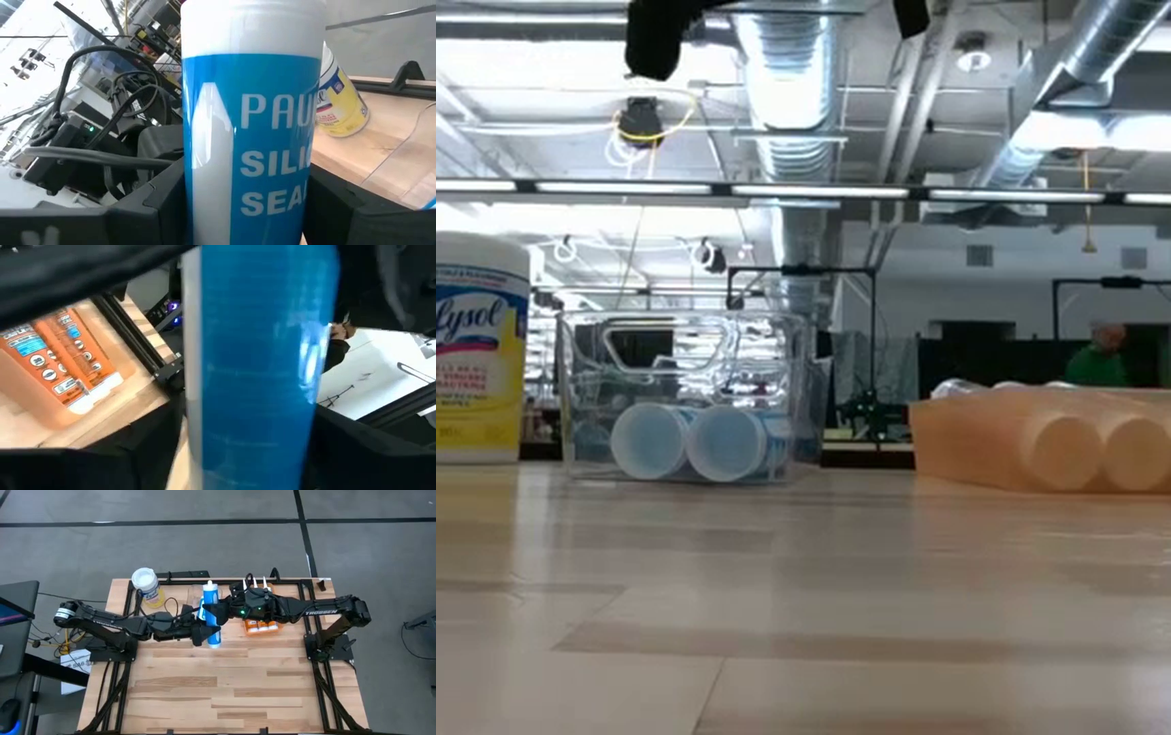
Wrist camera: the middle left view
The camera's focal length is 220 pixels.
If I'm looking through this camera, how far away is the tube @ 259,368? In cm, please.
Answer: Approximately 6.2 cm
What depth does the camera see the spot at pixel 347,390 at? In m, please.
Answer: Approximately 3.532 m
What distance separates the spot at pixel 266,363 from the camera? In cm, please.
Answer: Approximately 6.1 cm
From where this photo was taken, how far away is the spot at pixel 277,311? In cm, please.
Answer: Approximately 5.8 cm
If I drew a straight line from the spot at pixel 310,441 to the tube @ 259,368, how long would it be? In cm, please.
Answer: Approximately 4.6 cm
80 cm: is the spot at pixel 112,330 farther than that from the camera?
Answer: No
